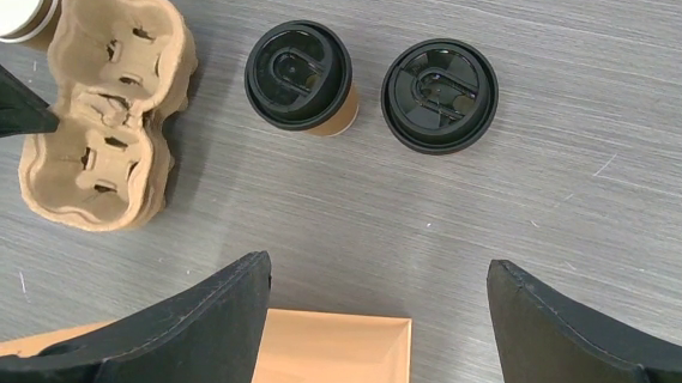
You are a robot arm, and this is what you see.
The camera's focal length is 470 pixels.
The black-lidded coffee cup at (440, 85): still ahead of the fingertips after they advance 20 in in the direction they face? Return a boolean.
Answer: false
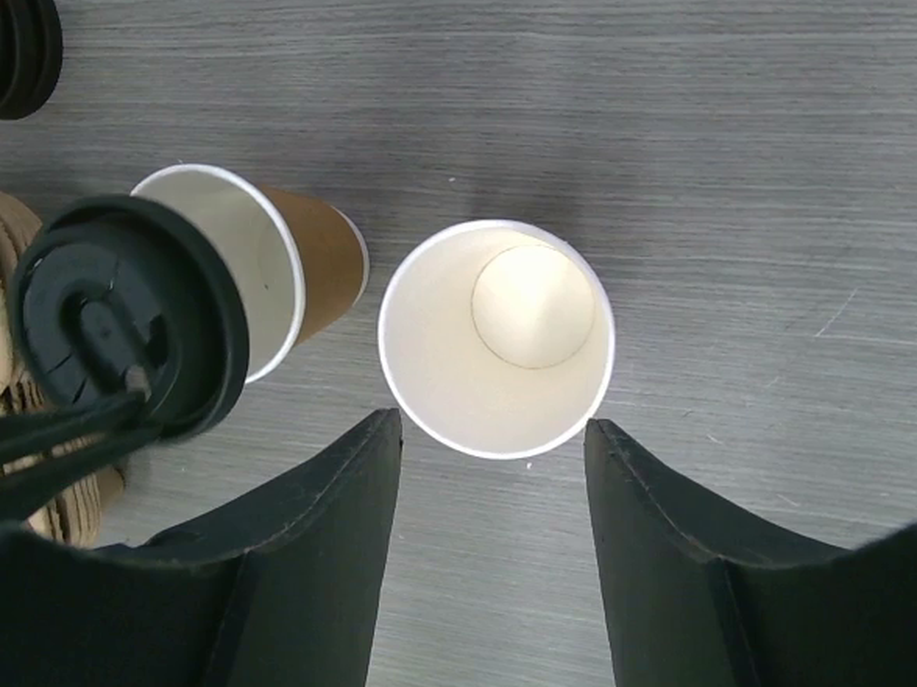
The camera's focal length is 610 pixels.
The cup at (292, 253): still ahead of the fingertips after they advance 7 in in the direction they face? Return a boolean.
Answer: false
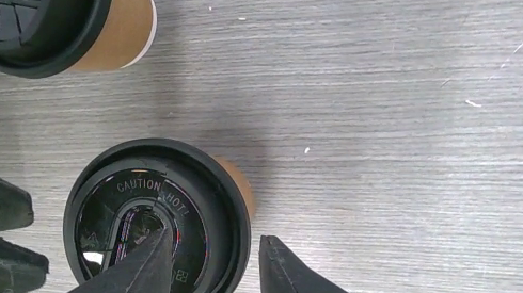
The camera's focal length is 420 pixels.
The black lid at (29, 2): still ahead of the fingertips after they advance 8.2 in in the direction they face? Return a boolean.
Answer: false
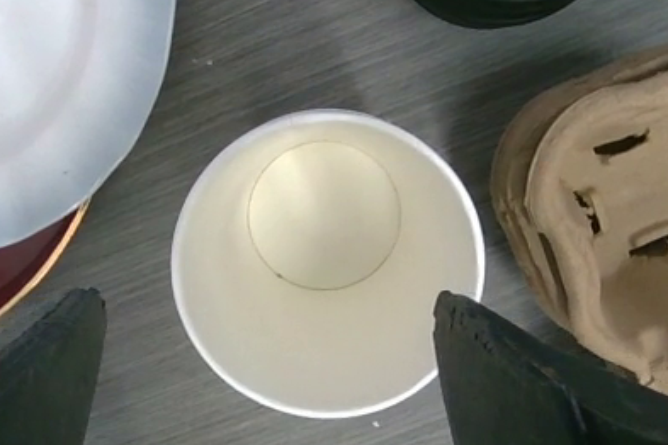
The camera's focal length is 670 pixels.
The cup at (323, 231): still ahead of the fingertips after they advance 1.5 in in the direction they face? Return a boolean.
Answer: true
